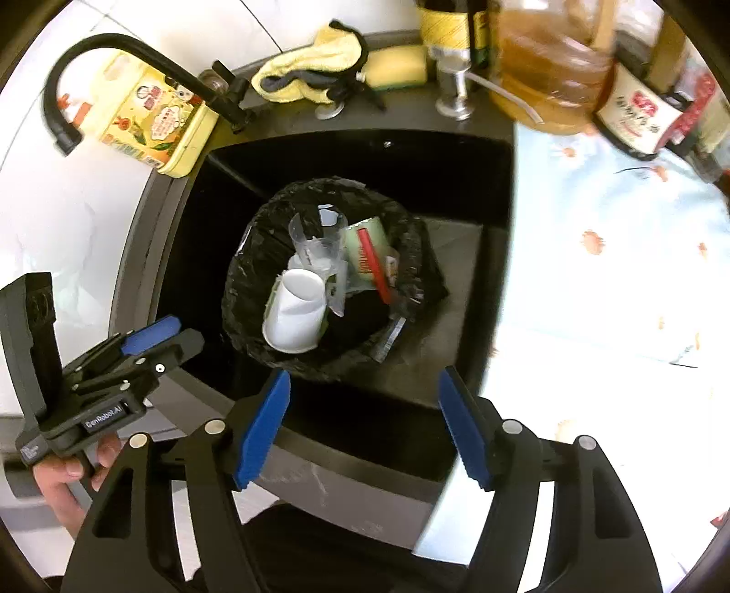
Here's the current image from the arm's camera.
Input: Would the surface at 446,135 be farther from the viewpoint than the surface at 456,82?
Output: Yes.
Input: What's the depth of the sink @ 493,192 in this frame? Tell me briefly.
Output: Approximately 0.279m.
